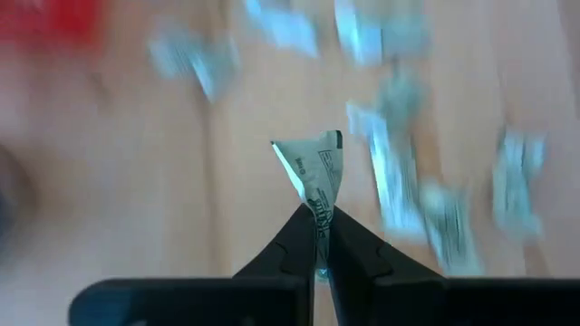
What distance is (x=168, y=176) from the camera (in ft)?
0.603

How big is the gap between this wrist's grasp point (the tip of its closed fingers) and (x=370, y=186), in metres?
0.081

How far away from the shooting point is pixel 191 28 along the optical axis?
0.196 metres

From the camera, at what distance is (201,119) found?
0.616ft

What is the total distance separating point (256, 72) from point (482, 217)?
16.8 centimetres

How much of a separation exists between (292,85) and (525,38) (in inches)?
6.18

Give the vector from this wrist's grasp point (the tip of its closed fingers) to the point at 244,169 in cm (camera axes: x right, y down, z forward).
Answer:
(-4.0, -1.7, 7.4)

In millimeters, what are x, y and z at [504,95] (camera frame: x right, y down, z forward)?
(136, -45, 187)

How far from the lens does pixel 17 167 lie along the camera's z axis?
181mm

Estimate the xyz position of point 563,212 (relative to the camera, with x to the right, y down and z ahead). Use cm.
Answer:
(16.5, 2.8, 17.7)

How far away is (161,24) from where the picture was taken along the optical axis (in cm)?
19.6

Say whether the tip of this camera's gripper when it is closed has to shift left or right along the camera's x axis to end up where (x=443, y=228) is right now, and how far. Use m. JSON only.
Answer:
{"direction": "right", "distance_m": 0.080}

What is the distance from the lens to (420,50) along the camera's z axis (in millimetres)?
190

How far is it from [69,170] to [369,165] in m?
0.190

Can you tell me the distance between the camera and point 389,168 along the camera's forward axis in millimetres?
177

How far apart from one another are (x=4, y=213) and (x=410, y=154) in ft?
0.768

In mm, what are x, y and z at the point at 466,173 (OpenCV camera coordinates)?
(108, 5, 181)

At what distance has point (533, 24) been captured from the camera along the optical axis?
19.3cm

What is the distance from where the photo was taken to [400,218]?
0.574ft

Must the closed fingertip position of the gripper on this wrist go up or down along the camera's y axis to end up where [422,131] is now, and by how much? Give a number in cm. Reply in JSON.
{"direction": "up", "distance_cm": 4.1}

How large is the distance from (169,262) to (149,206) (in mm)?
37

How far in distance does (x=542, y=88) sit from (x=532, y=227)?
9.0cm
